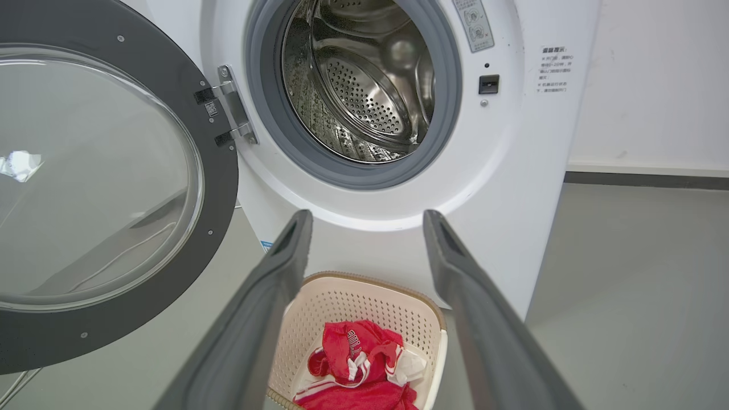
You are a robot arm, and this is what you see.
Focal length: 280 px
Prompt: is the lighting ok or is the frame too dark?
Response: Bright and even, not too dark

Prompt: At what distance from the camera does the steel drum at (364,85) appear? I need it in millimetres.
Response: 777 mm.

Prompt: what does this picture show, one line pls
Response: A gripper's view of an open front-loading washer with a basket of red and white laundry in front of it.

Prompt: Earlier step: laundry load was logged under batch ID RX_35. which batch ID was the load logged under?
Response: RX_35

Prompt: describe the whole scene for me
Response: A white front-loading washing machine stands on a grey floor with its round door swung open to the left and its metal drum exposed. Below it is a cream perforated basket holding red and white fabric. Two dark gripper fingers reach into view from the bottom edge.

